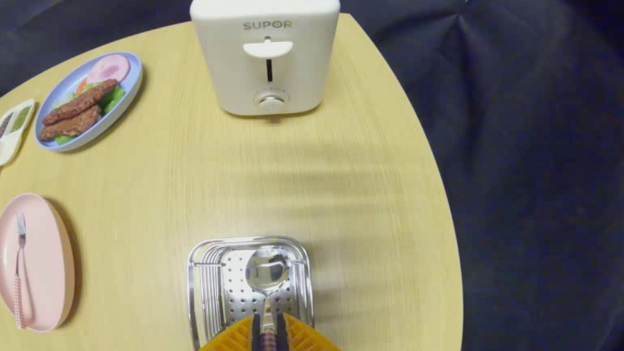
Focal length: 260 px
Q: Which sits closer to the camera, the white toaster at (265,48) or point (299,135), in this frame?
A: The white toaster at (265,48).
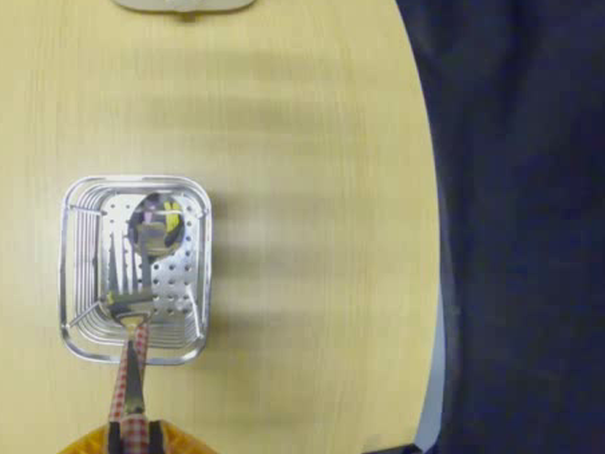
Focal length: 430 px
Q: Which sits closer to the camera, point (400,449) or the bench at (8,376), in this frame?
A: The bench at (8,376).
